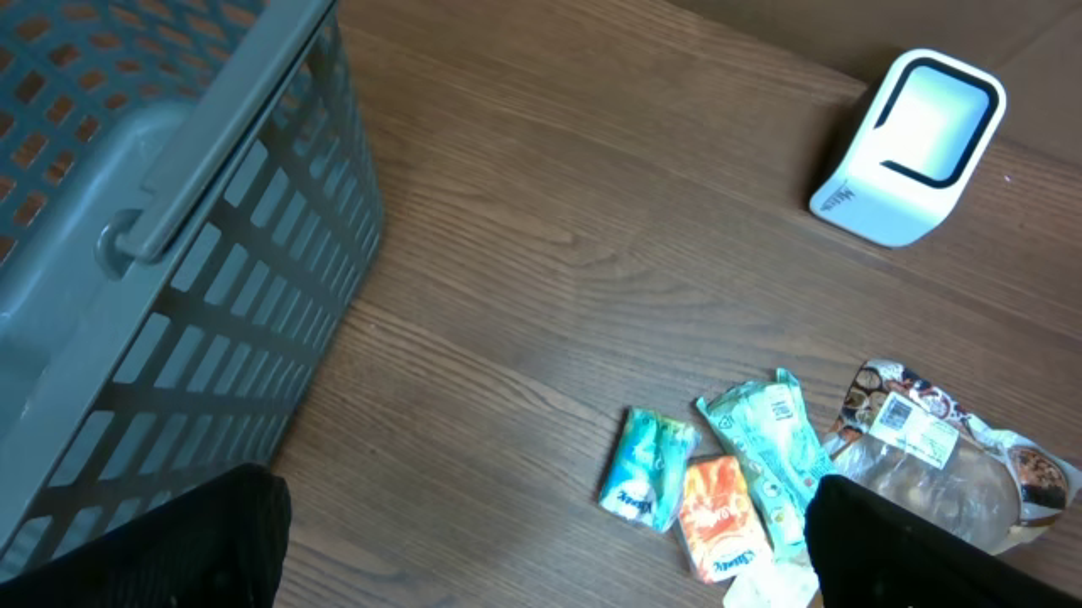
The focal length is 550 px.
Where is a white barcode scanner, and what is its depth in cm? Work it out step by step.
Location: (888, 195)
Edge pixels: (862, 120), (966, 182)
Apparent size = sqrt((966 - 862)**2 + (182 - 120)**2) = 121 px
Real size ~ 9.0 cm
Distance from the camera = focal length * real size / apparent size = 550 * 9.0 / 121 = 40.9 cm
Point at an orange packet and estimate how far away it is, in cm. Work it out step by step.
Location: (727, 542)
Edge pixels: (681, 532), (752, 505)
Apparent size = sqrt((752 - 681)**2 + (532 - 505)**2) = 76 px
Real size ~ 5.3 cm
Distance from the camera = focal length * real size / apparent size = 550 * 5.3 / 76 = 38.4 cm
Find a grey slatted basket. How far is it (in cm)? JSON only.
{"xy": [193, 210], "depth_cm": 16.2}
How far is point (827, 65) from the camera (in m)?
0.506
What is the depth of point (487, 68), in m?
0.489
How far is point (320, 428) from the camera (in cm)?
40.9
